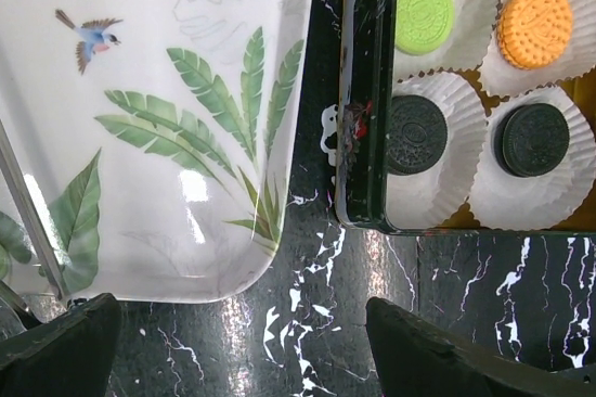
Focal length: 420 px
(1) Is the orange cookie at x=534, y=31 within a radius of 0.37 m around the gripper fingertips? Write 1 for yes and 0 for no.
Solution: 1
(2) Moving forward 0.2 m along where it's aimed, does the hand stay short of the leaf-print tray at x=146, y=103? Write 1 for yes and 0 for no.
Solution: 0
(3) Is the gripper going to be short of the green cookie at x=424, y=10 even after moving 0.3 m in the direction it points? Write 1 for yes and 0 for no.
Solution: 0
(4) Is the closest approach of the TCP's axis to the green cookie at x=424, y=10 within 0.049 m? Write 1 for yes and 0 for no.
Solution: 0
(5) pointing line of jaws within 0.03 m of the leaf-print tray at x=146, y=103
Write 1 for yes and 0 for no.
Solution: 0
